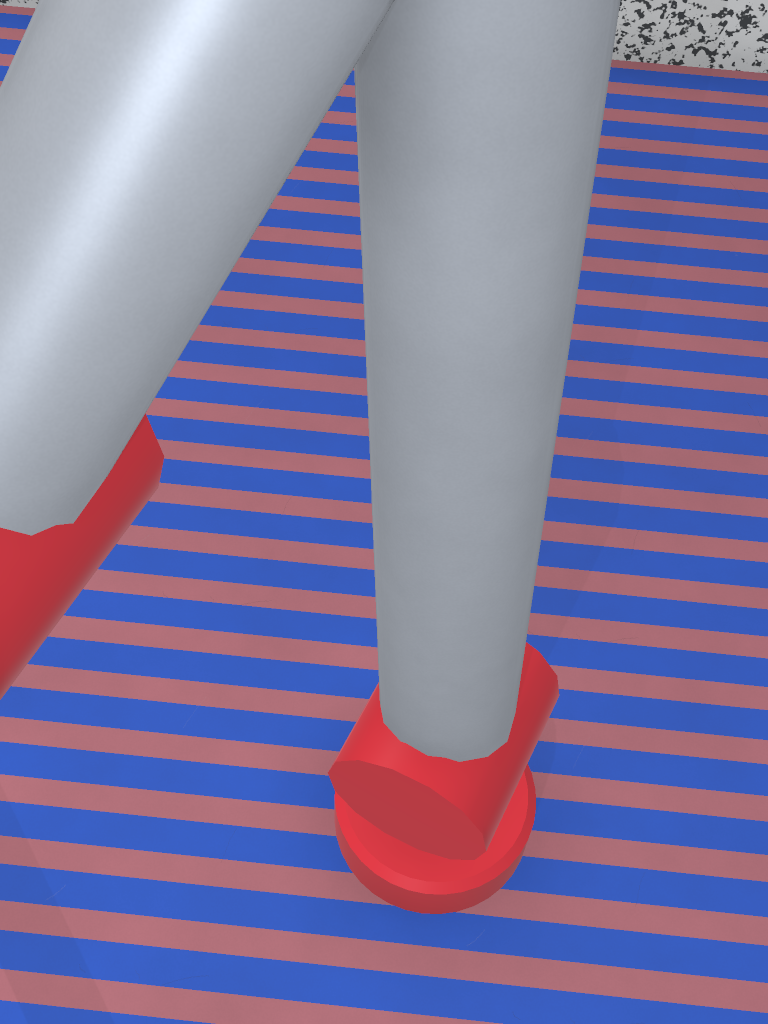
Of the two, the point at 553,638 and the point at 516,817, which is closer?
the point at 516,817

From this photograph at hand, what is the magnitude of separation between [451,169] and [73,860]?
421 mm

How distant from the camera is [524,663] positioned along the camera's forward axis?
0.502m

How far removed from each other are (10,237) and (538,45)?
0.100 metres

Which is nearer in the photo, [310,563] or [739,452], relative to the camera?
[310,563]

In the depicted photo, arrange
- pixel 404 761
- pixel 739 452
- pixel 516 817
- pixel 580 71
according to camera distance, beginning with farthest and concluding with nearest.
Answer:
pixel 739 452, pixel 516 817, pixel 404 761, pixel 580 71

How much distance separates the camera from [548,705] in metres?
0.514

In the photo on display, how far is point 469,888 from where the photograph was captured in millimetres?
544

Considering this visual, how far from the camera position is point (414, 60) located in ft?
0.780

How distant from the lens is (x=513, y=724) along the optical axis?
493 mm

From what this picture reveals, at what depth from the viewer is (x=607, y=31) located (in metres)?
0.242

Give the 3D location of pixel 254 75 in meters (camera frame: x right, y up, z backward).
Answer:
(-0.021, 0.070, -0.208)

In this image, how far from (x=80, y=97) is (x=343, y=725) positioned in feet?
1.449

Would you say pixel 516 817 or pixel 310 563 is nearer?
pixel 516 817

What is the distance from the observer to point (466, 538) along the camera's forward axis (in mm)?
357

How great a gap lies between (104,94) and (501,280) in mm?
100

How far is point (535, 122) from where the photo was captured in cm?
24.6

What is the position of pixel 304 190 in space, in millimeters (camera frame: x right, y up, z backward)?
(-51, 205, -824)

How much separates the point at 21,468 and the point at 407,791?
267mm

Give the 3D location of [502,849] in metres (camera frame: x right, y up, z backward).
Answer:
(0.050, -0.144, -0.550)

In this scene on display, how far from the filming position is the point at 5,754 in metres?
0.604

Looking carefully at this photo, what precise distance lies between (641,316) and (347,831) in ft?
1.230

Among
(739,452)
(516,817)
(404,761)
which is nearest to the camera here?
(404,761)
